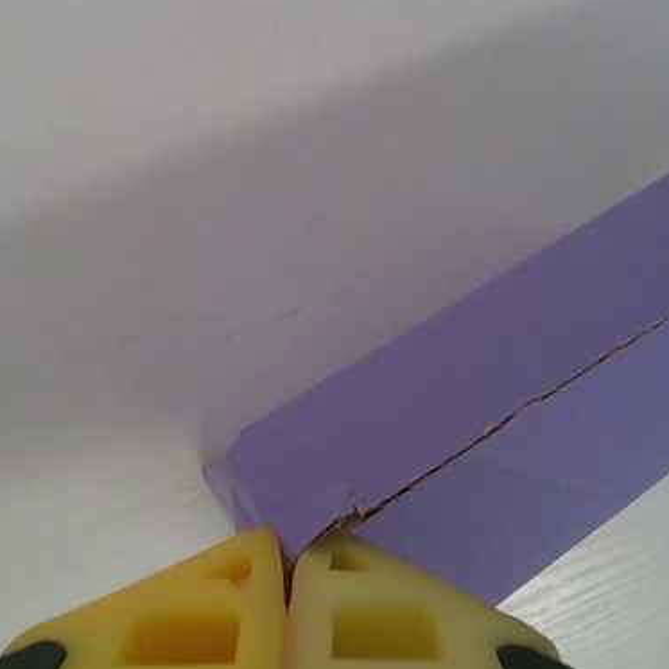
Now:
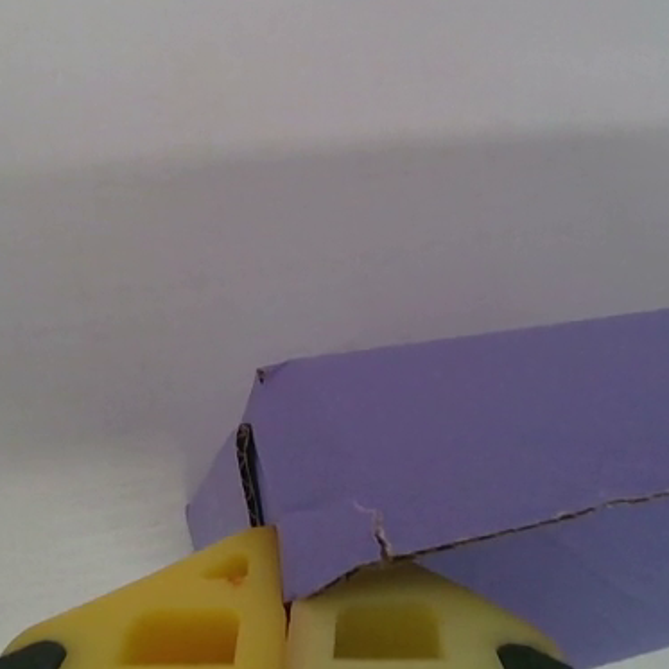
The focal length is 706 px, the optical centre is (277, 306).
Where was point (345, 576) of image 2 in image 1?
on the gripper
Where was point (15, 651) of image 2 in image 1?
on the gripper
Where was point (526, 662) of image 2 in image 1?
on the gripper
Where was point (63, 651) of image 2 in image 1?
on the gripper
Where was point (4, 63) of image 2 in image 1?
out of view
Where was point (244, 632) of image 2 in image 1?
on the gripper
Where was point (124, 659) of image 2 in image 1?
on the gripper
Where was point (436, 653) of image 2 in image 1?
on the gripper
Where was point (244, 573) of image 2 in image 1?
on the gripper
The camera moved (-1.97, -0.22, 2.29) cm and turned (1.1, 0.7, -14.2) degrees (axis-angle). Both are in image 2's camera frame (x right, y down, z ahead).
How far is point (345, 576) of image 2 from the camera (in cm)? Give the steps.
Match in image 1: it moves with the camera, so can't triangulate
Depth ≈ 7.6 cm
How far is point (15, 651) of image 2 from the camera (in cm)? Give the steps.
Match in image 1: it moves with the camera, so can't triangulate
Depth ≈ 6.3 cm
